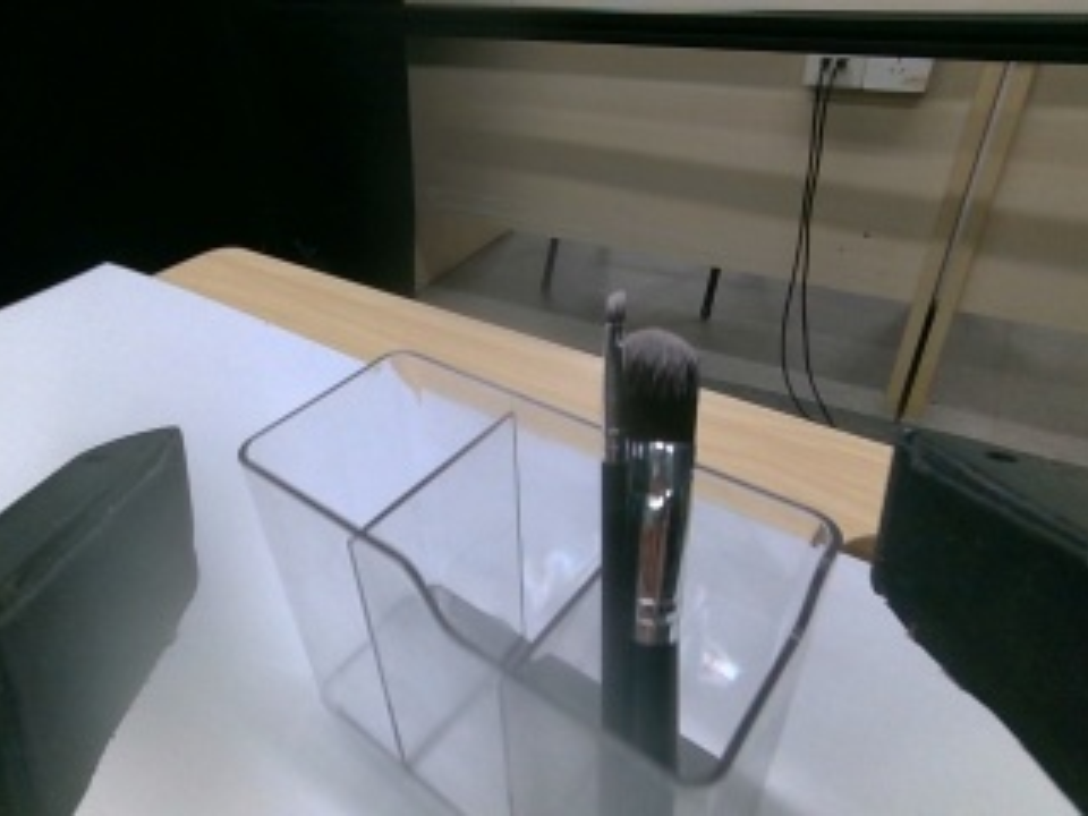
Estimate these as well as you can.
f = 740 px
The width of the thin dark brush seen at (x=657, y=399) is 1.6 centimetres.
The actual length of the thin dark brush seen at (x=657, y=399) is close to 2.4 centimetres.
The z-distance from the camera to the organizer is 17.8 centimetres.
